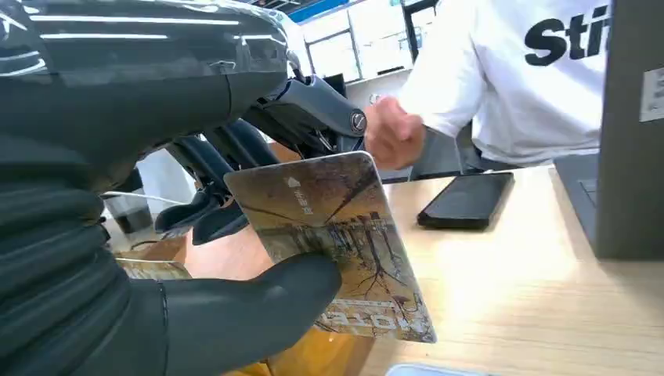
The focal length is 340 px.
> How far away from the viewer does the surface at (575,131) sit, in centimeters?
Around 56.8 centimeters.
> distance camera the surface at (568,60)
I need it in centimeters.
54.4 centimeters or so.
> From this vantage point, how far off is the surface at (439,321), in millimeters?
Its depth is about 228 millimeters.
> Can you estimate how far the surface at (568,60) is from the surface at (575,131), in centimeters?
It's about 11.8 centimeters.
